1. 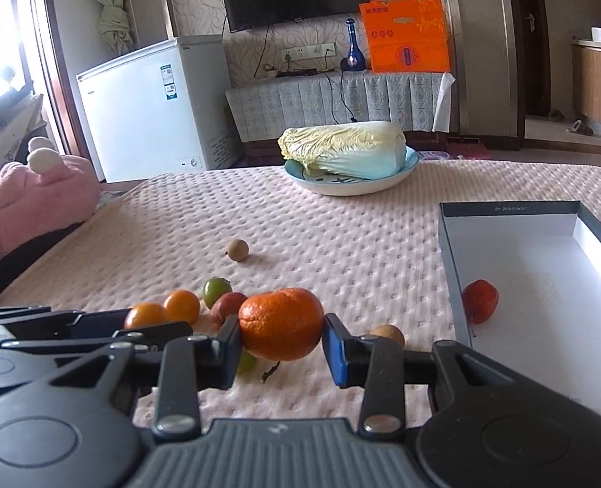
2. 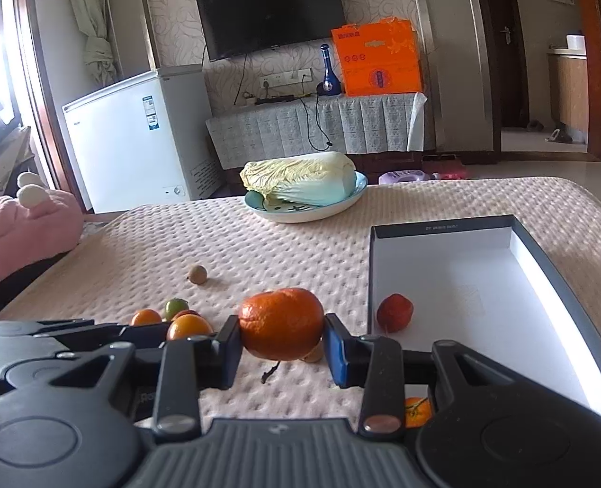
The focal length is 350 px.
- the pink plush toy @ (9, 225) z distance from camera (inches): 18.5
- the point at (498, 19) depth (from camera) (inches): 95.4
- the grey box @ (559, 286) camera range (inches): 9.4
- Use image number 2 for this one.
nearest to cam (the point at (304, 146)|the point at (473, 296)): point at (473, 296)
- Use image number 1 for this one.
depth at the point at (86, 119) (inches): 76.5
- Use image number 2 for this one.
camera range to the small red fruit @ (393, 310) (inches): 11.0
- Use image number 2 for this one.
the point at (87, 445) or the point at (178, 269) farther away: point at (178, 269)
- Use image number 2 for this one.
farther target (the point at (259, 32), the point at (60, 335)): point at (259, 32)
